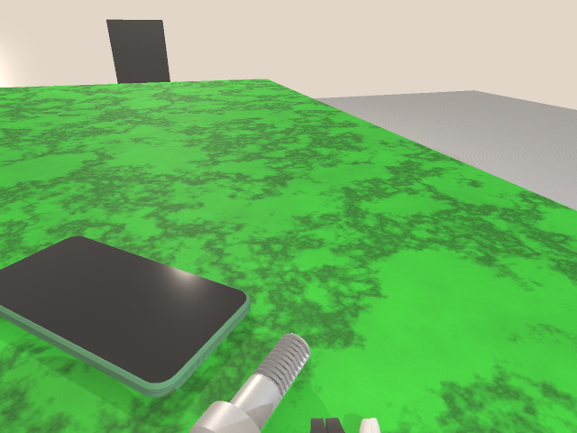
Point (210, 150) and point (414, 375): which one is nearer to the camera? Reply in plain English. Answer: Point (414, 375), by the look of it.
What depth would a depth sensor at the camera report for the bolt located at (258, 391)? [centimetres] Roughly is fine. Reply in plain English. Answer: 15 centimeters, roughly.
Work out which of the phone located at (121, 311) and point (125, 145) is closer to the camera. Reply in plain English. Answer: It's the phone located at (121, 311).
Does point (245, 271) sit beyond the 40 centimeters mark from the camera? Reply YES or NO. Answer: NO
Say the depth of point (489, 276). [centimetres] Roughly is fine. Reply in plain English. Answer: Approximately 25 centimeters.
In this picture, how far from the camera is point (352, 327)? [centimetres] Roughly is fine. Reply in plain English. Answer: The camera is 21 centimeters from point (352, 327).
